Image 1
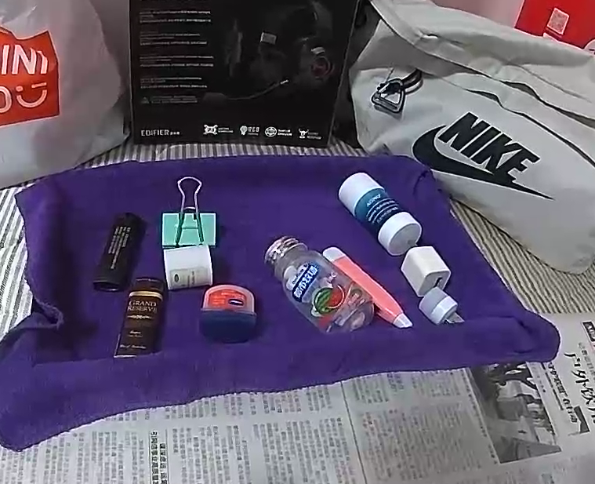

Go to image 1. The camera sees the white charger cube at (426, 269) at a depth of 357mm.
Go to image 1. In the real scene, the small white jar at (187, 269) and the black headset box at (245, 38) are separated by 248mm, point to point.
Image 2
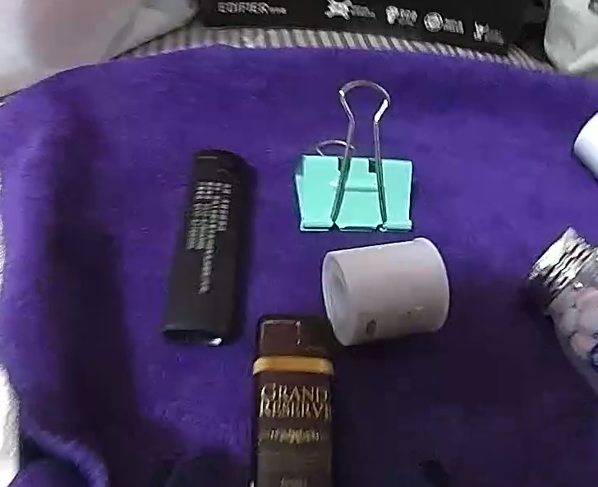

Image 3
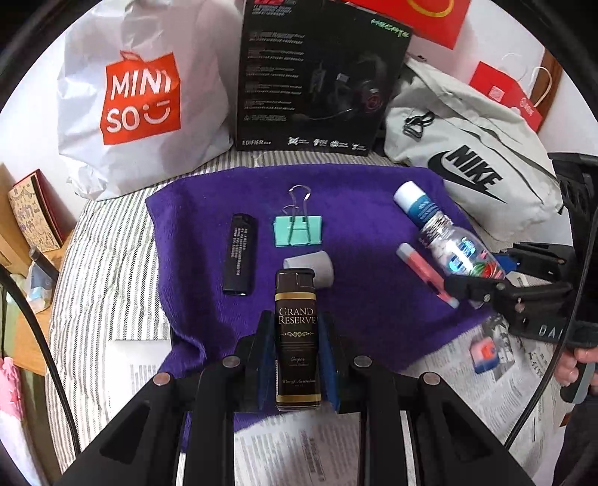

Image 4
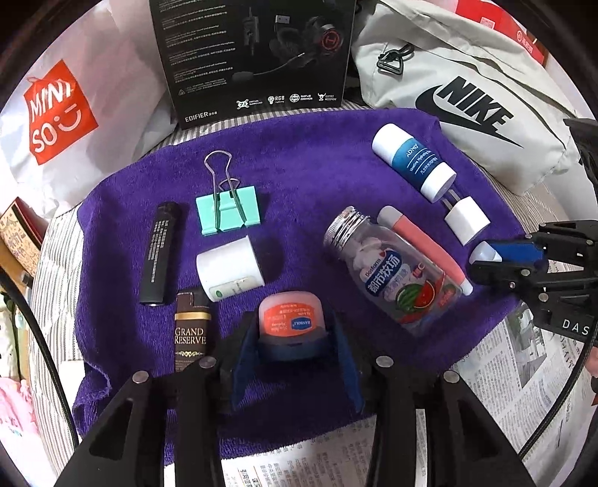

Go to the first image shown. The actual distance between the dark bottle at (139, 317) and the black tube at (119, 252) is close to 67mm.
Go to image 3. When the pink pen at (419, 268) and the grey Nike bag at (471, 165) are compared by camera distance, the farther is the grey Nike bag.
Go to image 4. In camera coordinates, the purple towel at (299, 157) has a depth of 185mm.
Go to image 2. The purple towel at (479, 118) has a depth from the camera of 237mm.
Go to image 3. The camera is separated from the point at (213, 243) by 196mm.
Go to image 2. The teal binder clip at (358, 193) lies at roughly 183mm from the camera.
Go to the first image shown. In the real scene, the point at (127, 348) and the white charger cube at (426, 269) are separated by 222mm, point to point.
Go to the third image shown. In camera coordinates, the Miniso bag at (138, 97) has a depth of 126mm.
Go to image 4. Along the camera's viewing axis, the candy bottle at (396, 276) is 109mm out.
